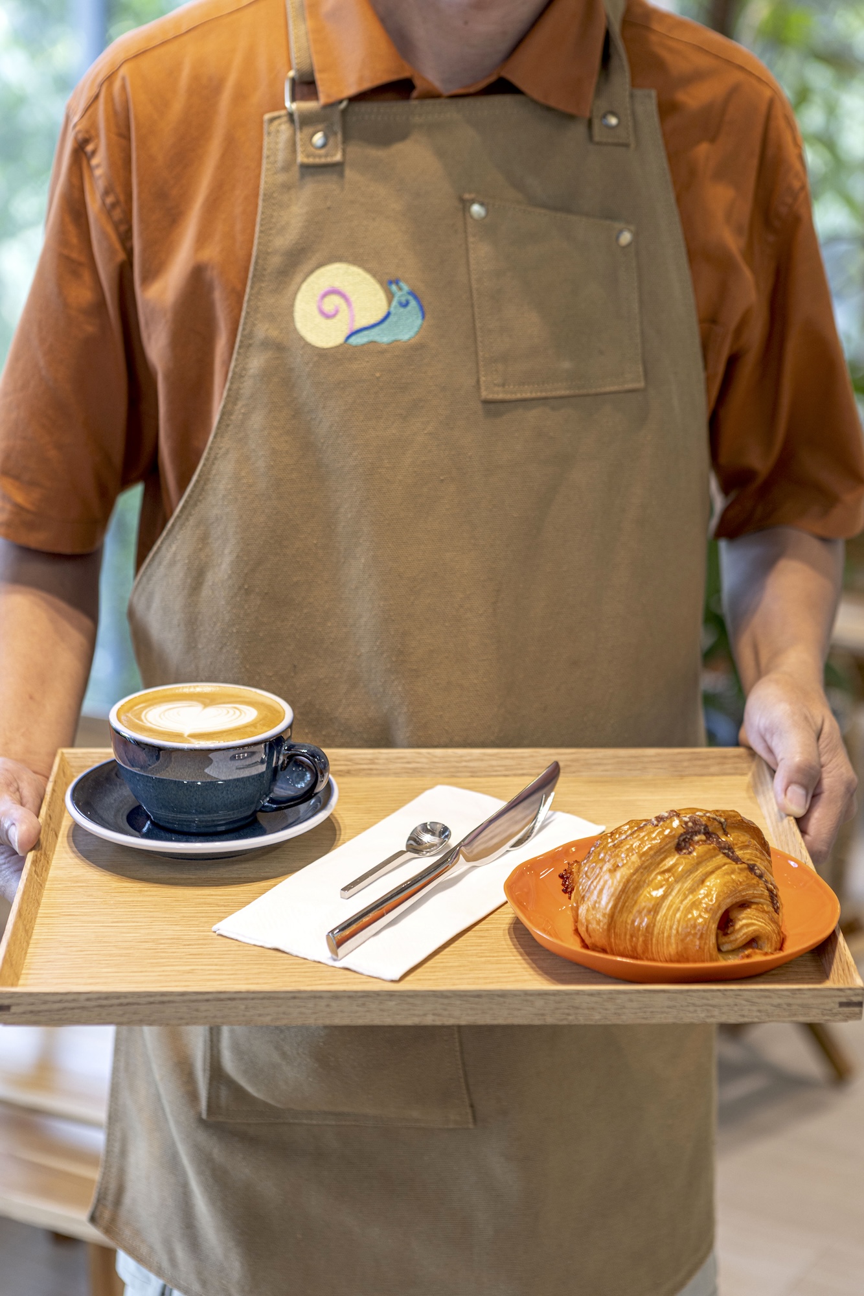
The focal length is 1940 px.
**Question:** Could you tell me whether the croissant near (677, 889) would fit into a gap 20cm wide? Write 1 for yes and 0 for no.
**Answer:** 1

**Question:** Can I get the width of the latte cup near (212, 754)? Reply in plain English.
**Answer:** The physical width of the latte cup near (212, 754) comes out to 8.5cm.

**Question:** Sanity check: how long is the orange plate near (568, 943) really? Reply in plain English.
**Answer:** The physical length of the orange plate near (568, 943) comes to roughly 17.2cm.

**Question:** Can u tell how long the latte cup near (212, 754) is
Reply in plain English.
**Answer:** Based on the photo, the length of the latte cup near (212, 754) is estimated at 12.5cm.

